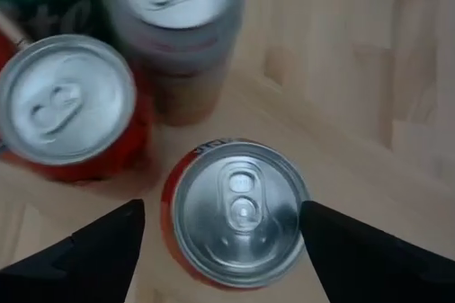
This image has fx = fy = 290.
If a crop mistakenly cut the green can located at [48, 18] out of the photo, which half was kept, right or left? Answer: right
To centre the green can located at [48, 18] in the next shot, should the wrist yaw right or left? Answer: left
